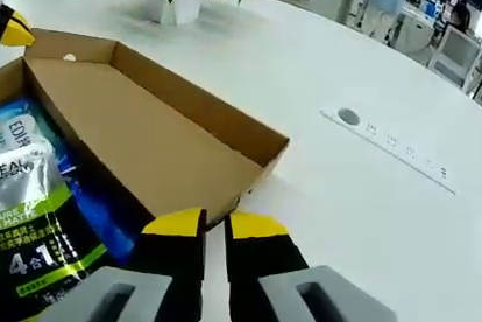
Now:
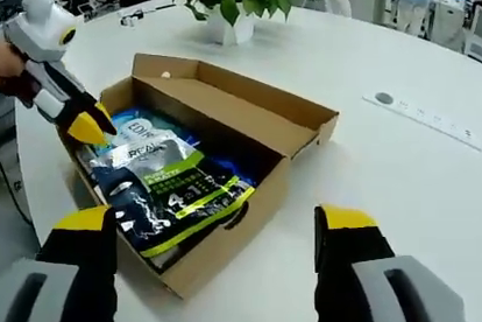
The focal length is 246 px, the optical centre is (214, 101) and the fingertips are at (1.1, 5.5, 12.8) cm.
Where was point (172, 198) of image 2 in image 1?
[15, 261]
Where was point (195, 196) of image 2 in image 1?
[42, 267]
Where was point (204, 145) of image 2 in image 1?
[80, 172]
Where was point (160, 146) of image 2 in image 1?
[26, 165]
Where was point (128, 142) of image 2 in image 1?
out of view
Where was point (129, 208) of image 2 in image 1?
out of view
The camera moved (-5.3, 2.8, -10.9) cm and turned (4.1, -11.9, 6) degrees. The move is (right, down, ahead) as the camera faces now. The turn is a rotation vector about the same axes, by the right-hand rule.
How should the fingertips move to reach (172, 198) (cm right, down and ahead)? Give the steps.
Same point in image 1: (15, 261)
Lens distortion: too large to triangulate
Estimated depth ≈ 21.2 cm
Right of the camera ≈ -3.8 cm
Down from the camera ≈ 8.8 cm
From the fingertips = (right, down, depth) - fingertips = (-3.8, 8.8, 21.2) - (1.1, 5.5, 12.8) = (-4.9, 3.3, 8.4) cm
If I closed now, would that point be between the fingertips? no
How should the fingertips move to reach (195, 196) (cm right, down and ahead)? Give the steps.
Same point in image 1: (42, 267)
Lens distortion: too large to triangulate
Estimated depth ≈ 21.5 cm
Right of the camera ≈ -1.8 cm
Down from the camera ≈ 8.7 cm
From the fingertips = (right, down, depth) - fingertips = (-1.8, 8.7, 21.5) - (1.1, 5.5, 12.8) = (-2.9, 3.2, 8.7) cm
If I closed now, would that point be between the fingertips? no
